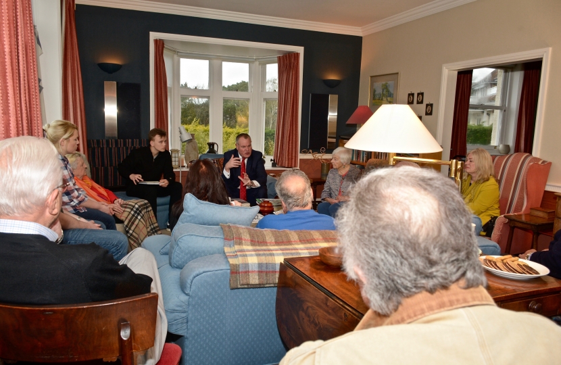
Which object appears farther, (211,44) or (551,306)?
(211,44)

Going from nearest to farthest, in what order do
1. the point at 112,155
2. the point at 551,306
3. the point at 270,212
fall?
1. the point at 551,306
2. the point at 270,212
3. the point at 112,155

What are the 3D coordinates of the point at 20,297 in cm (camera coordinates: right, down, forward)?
(-77, 34, 120)

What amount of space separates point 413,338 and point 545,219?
3.73 metres

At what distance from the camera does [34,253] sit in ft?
4.00

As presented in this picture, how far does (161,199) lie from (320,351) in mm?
4445

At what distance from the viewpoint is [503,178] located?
4320 mm

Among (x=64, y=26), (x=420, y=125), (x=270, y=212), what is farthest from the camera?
(x=64, y=26)

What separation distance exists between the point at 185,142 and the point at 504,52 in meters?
4.74

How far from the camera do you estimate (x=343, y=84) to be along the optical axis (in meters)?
7.12

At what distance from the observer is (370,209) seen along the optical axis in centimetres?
83

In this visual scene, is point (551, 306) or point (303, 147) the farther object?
point (303, 147)

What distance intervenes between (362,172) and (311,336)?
138 inches

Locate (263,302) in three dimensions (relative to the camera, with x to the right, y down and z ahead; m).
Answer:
(-0.08, 0.60, 2.03)

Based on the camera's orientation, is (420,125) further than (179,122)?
No

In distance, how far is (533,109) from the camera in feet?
21.6

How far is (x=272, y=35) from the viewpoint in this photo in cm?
654

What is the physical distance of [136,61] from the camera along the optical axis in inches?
232

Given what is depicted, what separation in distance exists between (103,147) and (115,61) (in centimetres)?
125

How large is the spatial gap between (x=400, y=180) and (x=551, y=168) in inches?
162

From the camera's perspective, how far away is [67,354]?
3.73ft

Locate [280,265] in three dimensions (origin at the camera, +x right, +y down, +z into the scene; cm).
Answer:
(0, 37, 182)

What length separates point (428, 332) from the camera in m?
0.72
